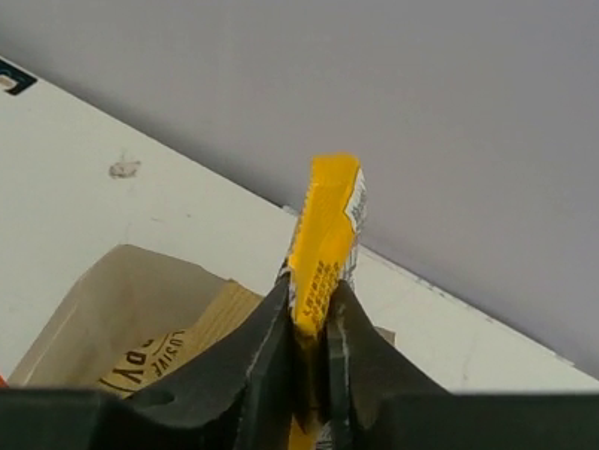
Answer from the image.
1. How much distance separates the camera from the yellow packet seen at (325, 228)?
Around 12.8 cm.
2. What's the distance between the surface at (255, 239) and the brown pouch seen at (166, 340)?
That's roughly 34.3 cm.
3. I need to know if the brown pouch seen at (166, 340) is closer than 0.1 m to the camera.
no
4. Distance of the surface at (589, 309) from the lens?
48.0 cm from the camera.
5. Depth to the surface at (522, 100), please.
Close to 38.9 cm.
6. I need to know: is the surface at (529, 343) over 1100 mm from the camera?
no
